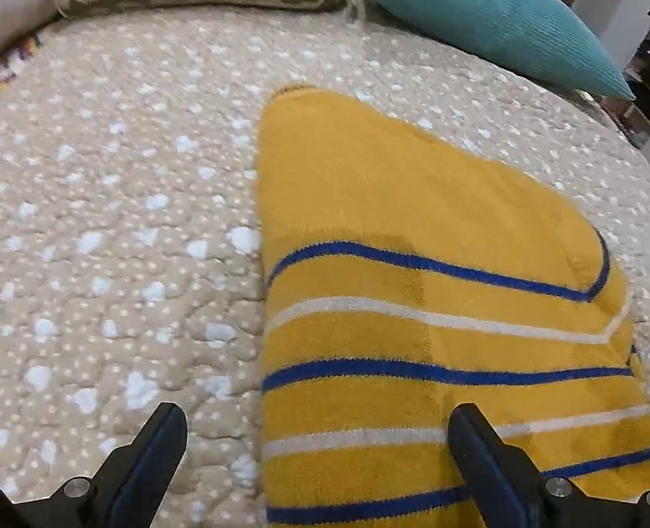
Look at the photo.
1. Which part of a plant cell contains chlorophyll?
The chloroplast
2. Along the viewing direction, how far away is the bed at pixel 104,235?
The camera is 7.7 inches from the bed at pixel 104,235.
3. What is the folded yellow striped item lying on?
The folded yellow striped item is lying on a beige quilted cover with pale spots.
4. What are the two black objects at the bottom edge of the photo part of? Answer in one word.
Gripper
5. What's the camera depth reading for the spot at pixel 125,484?
Its depth is about 2.6 inches.
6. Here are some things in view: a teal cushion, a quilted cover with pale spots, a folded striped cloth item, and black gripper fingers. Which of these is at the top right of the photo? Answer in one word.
Cushion
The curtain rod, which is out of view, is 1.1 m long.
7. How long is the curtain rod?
The curtain rod is 1.1 m long.
8. Tell me whether the yellow striped sweater at pixel 420,322 is closer to the camera than the spot at pixel 462,147. Answer yes or no.
Yes.
